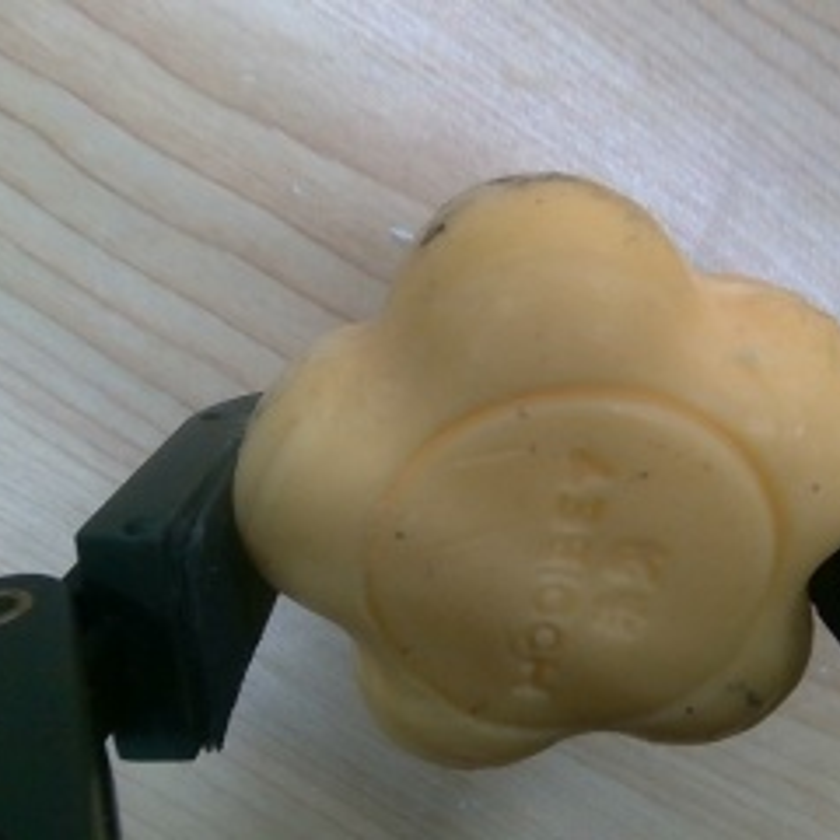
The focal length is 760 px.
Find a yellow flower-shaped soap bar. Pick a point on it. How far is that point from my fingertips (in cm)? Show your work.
Where the fingertips would meet: at (552, 463), depth ≈ 11.2 cm
Yellow flower-shaped soap bar: at (568, 460), depth ≈ 5.7 cm
Ahead = object depth − fingertip depth = 5.7 − 11.2 = -5.5 cm
Right of the fingertips ≈ -0.3 cm
Down from the fingertips ≈ -0.3 cm
Straight-line distance = √(ahead² + right² + down²) = √((-5.5)² + (-0.3)² + (-0.3)²) = 5.5 cm
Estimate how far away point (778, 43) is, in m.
0.124
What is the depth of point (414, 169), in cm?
12.7
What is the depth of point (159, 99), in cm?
12.5
